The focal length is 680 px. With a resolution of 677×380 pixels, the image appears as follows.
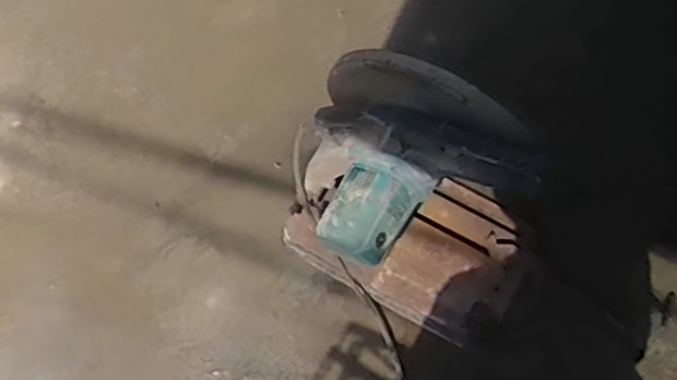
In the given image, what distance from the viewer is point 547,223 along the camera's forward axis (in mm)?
1324

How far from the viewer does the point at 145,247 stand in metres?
1.374

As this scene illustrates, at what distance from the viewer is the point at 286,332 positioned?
131.8 cm

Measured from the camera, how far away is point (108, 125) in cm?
146.6

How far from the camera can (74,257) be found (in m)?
1.379

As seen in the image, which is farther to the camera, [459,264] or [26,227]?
[26,227]

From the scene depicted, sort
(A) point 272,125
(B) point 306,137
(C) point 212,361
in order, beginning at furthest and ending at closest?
(A) point 272,125 > (C) point 212,361 > (B) point 306,137

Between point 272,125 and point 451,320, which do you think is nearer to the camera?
point 451,320

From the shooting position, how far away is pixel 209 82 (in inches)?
57.79

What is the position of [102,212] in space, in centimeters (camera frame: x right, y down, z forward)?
(-48.8, 4.6, 140.5)

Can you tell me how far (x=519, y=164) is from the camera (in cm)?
82.9

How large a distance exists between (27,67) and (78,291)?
1.732ft

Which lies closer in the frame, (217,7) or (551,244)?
(551,244)

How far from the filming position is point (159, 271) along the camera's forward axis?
1.352 m

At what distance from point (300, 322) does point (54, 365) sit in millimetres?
477

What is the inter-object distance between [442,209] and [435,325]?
0.220 m

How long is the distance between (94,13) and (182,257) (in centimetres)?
62.4

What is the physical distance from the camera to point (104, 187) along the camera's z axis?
1427mm

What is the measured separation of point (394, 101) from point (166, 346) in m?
0.668

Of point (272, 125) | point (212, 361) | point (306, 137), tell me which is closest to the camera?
point (306, 137)

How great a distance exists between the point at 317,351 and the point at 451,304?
0.273 meters

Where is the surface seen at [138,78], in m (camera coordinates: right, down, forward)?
(-0.436, -0.244, 1.482)

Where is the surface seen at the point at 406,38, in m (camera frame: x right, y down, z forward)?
(0.152, -0.337, 1.519)
